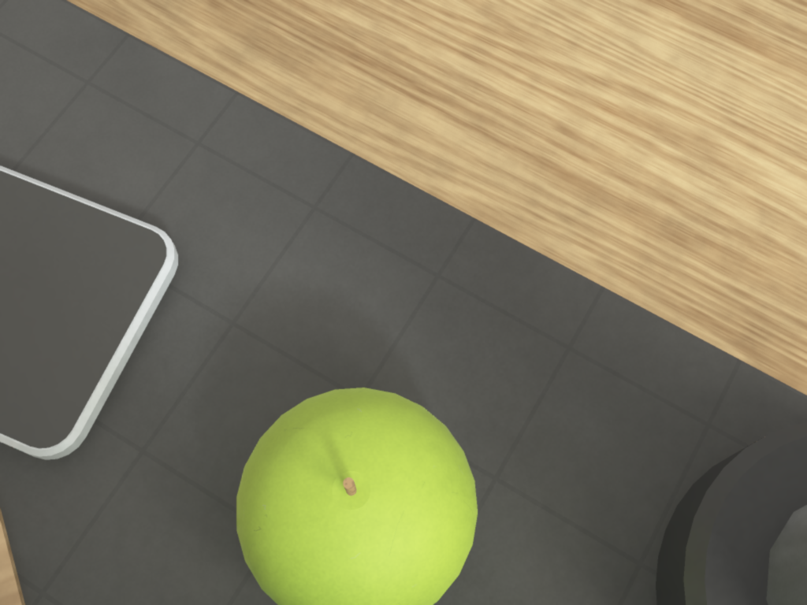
From this vantage point, how far off is the point at <418, 494>? In millimeters, please. Leave out the unit.

210

What's the as-the-crow-flies distance from the point at <321, 386> to the point at <157, 231>? In millimeters, please. Leave out the unit.

71

What's the distance to the point at <223, 195> from the camera position? In millimeters, please. Leave out the unit.

298

Does the point at <321, 386> fall at a range of less than 200 mm from the camera? True or false?

false

